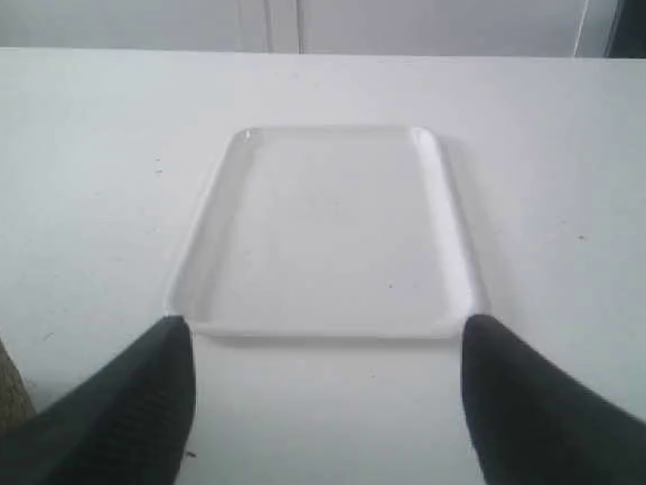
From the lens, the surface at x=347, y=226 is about 16.9 inches away.
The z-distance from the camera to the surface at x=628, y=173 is 18.4 inches.
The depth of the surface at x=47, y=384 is 12.7 inches.
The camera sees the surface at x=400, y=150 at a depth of 20.4 inches.
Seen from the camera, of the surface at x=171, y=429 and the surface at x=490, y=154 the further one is the surface at x=490, y=154.
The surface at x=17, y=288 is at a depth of 15.2 inches.
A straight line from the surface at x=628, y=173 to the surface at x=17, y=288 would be 19.1 inches long.
